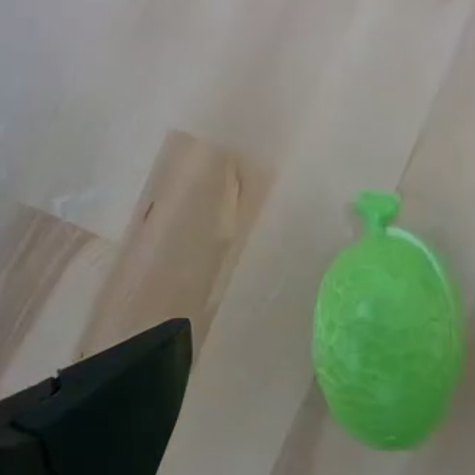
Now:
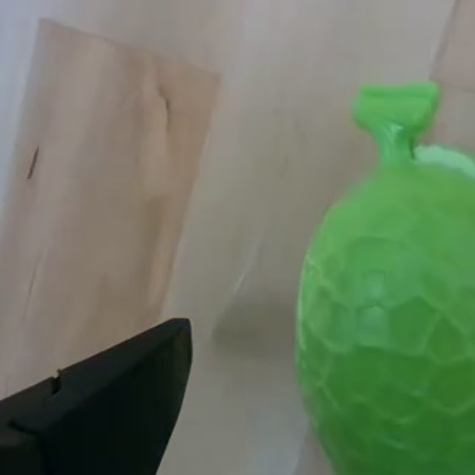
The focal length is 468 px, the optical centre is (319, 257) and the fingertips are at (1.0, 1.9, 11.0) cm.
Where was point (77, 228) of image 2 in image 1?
[169, 254]
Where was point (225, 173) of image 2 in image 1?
[270, 229]
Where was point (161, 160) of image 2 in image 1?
[231, 217]
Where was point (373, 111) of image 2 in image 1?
[363, 204]
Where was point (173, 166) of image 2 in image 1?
[238, 221]
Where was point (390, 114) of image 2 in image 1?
[375, 207]
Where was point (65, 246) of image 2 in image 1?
[159, 265]
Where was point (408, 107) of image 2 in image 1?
[384, 205]
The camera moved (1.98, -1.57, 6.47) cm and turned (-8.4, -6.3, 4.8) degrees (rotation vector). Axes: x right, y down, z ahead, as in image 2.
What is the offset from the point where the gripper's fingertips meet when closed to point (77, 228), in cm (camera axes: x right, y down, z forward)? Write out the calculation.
Match in image 1: (169, 254)
Lens distortion: small
Corrected for the turn = (169, 254) rotated by (8.4, 6.3, -4.8) degrees = (220, 196)
Shift in x = 220 - 77 = 143 px
Pixels from centre = 220 - 319 = -99 px
Depth = (focal length × move right - pixels from centre × move ahead) / shift = (468 × 1.98 - (-99) × 6.47) / 143 = (926.64 - (-640.53)) / 143 = 1567.17 / 143 = 11.0 cm
Right of the camera = (x - centre x) × depth / focal length = (77 - 319) × 11.0 / 468 = -5.7 cm
Down from the camera = (y - centre y) × depth / focal length = (228 - 257) × 11.0 / 468 = -0.7 cm
Offset = (right, down, depth) - fingertips = (-5.7, -0.7, 11.0) - (1.0, 1.9, 11.0) = (-6.7, -2.6, 0.0) cm
Between the fingers? no
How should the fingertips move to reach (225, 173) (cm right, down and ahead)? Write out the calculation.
Match in image 1: (270, 229)
Lens distortion: small
Corrected for the turn = (270, 229) rotated by (8.4, 6.3, -4.8) degrees = (316, 162)
Shift in x = 316 - 225 = 91 px
Pixels from centre = 316 - 319 = -3 px
Depth = (focal length × move right - pixels from centre × move ahead) / shift = (468 × 1.98 - (-3) × 6.47) / 91 = (926.64 - (-19.41)) / 91 = 946.05 / 91 = 10.4 cm
Right of the camera = (x - centre x) × depth / focal length = (225 - 319) × 10.4 / 468 = -2.1 cm
Down from the camera = (y - centre y) × depth / focal length = (173 - 257) × 10.4 / 468 = -1.9 cm
Offset = (right, down, depth) - fingertips = (-2.1, -1.9, 10.4) - (1.0, 1.9, 11.0) = (-3.1, -3.8, -0.6) cm
Between the fingers? no
